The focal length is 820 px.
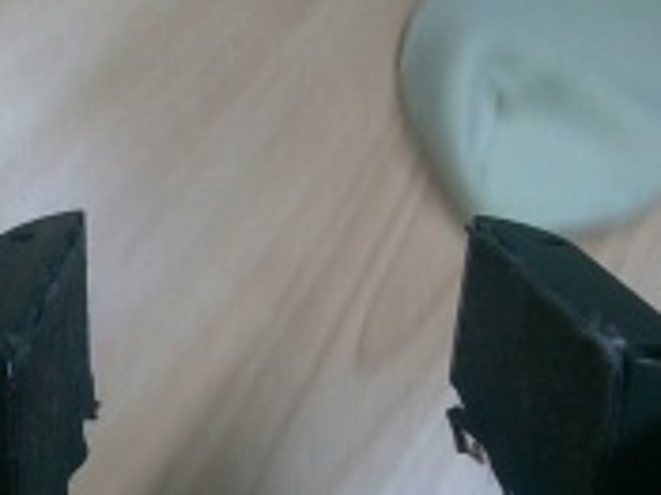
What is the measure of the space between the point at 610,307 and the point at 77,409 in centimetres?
5.8

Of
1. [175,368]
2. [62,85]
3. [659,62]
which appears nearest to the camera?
[175,368]

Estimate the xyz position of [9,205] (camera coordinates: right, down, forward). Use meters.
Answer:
(-0.062, -0.008, 0.152)

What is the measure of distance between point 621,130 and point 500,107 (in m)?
0.03

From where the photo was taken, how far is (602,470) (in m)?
0.08

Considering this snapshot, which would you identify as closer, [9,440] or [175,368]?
[9,440]

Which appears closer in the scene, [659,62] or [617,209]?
[617,209]

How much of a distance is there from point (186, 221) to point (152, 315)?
2.3 cm

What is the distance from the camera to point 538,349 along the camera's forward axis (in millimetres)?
87

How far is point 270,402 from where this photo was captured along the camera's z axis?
147mm

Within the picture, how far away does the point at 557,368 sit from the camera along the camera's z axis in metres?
0.08

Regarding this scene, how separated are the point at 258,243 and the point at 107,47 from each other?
60 mm

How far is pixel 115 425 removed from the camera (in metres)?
0.14

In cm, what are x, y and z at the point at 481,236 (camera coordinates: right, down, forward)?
(1.7, -0.1, 9.8)

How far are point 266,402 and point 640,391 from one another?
0.08 m

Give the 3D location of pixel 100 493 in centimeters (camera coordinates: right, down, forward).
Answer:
(-3.8, 4.0, 12.9)

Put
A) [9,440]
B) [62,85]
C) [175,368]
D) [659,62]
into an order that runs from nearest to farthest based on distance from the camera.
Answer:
[9,440] < [175,368] < [62,85] < [659,62]

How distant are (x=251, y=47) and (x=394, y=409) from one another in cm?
9.2

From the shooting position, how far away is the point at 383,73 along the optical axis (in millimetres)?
202

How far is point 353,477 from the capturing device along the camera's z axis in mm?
145

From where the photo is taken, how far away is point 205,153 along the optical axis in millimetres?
174

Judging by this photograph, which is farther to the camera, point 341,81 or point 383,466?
point 341,81

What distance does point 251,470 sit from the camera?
14.0 cm
